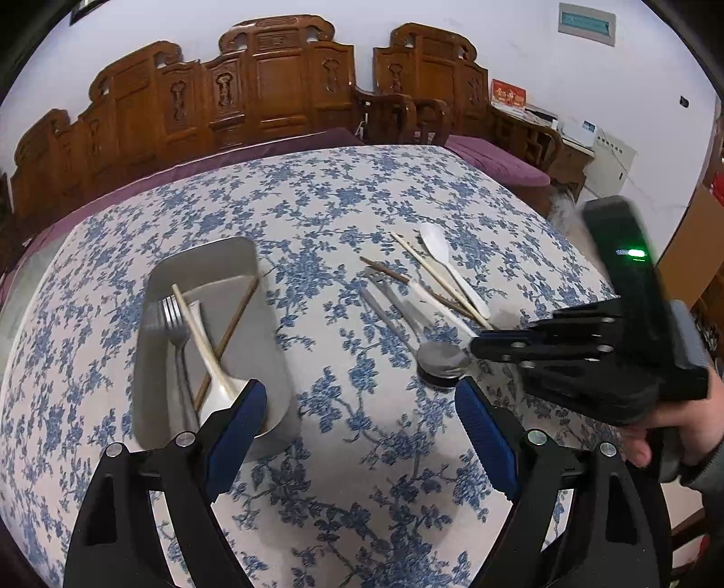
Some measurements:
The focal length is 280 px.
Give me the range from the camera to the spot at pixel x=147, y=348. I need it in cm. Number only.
19.0
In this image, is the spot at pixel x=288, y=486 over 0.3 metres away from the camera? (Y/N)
N
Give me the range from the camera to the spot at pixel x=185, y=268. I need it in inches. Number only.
10.3
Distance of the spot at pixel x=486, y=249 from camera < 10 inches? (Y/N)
N
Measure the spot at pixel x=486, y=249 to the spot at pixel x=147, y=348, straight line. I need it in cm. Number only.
42.0
